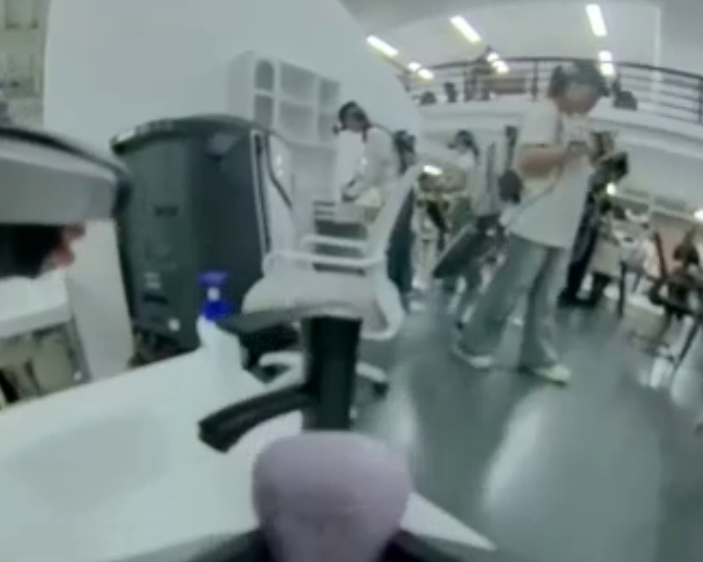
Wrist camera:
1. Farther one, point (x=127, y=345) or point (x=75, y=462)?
point (x=127, y=345)
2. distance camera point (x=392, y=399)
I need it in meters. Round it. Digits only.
1.3
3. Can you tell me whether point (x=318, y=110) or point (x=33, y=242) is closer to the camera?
point (x=33, y=242)
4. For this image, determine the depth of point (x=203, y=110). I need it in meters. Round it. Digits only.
2.3
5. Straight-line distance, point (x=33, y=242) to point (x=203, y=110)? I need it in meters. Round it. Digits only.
2.7
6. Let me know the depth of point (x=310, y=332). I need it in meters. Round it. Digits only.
0.2
